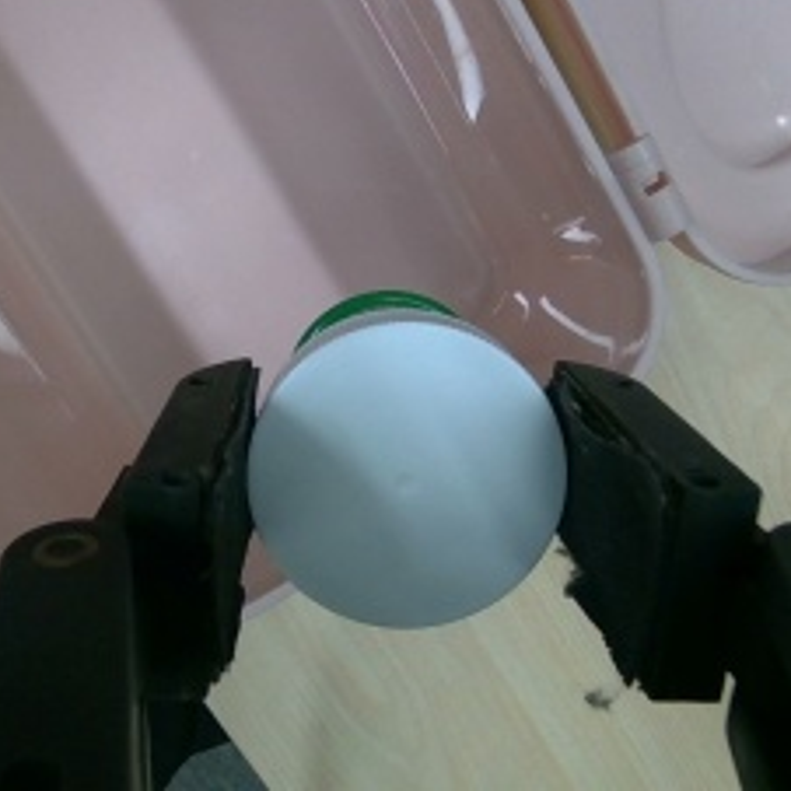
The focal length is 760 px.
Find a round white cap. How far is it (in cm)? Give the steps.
Location: (404, 453)
Opposite edges: (407, 313), (407, 624)
Size in pixels = 624 - 313 = 311 px
Real size ≈ 3.7 cm
Distance from the camera = focal length · real size / size in pixels = 760 · 3.7 / 311 = 9.0 cm
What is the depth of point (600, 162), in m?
0.145
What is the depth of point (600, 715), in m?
0.305
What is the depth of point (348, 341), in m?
0.086
